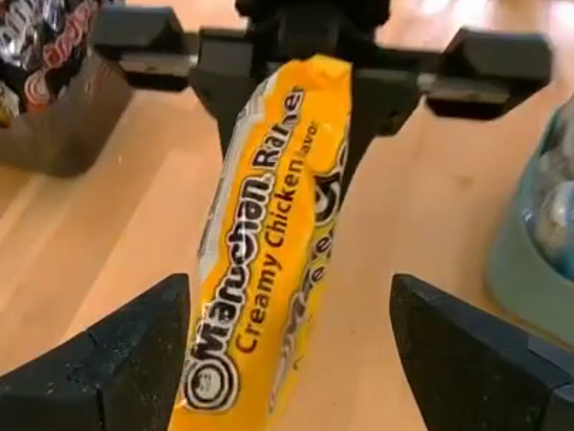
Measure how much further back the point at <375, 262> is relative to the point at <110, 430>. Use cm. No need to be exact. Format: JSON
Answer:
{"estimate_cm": 27}
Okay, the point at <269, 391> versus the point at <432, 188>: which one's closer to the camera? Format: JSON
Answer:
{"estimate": "point at <269, 391>"}
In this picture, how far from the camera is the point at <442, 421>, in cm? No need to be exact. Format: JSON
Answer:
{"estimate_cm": 9}
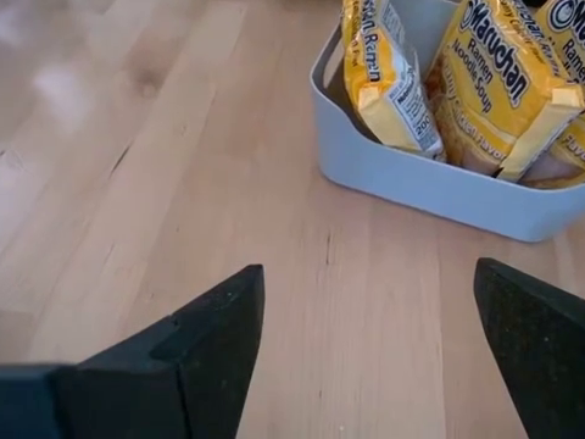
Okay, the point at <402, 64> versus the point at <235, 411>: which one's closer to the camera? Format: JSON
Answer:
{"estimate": "point at <235, 411>"}
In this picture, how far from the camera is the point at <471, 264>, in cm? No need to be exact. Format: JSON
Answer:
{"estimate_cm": 26}
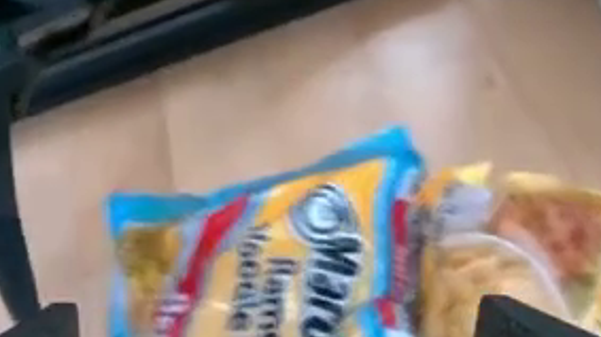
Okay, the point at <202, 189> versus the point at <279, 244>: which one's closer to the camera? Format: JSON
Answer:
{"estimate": "point at <279, 244>"}
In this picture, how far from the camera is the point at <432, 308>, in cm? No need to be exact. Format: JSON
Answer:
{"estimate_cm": 19}
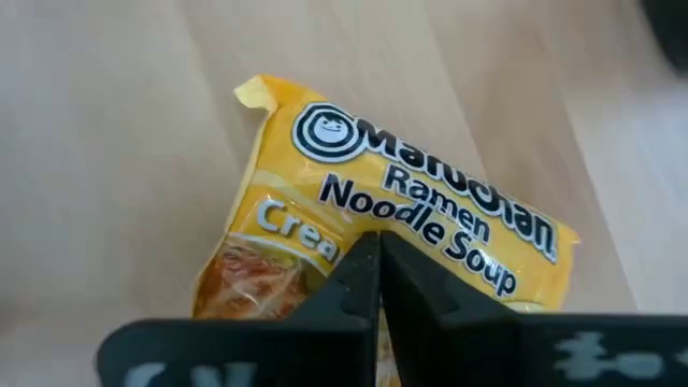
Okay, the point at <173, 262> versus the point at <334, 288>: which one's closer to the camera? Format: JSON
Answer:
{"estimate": "point at <334, 288>"}
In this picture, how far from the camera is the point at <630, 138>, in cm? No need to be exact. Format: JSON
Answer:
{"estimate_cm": 16}
